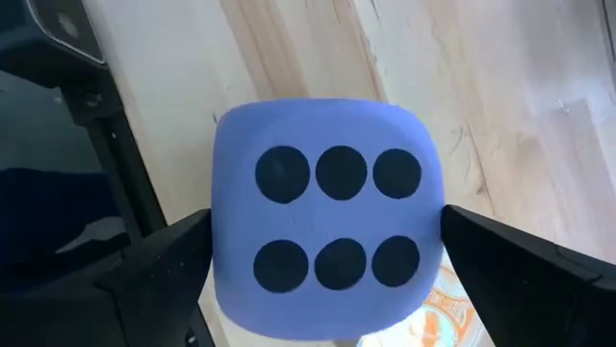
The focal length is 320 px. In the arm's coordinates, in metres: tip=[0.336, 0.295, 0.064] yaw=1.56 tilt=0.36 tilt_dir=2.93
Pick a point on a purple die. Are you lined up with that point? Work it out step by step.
Purple die: pixel (327, 212)
Where the gripper would land: (336, 225)
Offset right in the image ~ -0.004 m
Offset up in the image ~ 0.006 m
Image right, in the arm's axes = (cos(yaw), sin(yaw)) = (cos(1.56), sin(1.56)) = (0.011, 1.000)
Image up, in the arm's axes = (-sin(yaw), cos(yaw)) = (-1.000, 0.011)
Move = offset right * image right + offset up * image up = -0.004 * (0.011, 1.000) + 0.006 * (-1.000, 0.011) = (-0.006, -0.004) m
New position = tip + move = (0.336, 0.295) + (-0.006, -0.004) = (0.330, 0.291) m
Distance to move = sqrt((-0.006)**2 + (-0.004)**2) = 0.007 m
Lined up (within 0.02 m)? 0.007 < 0.02, so yes
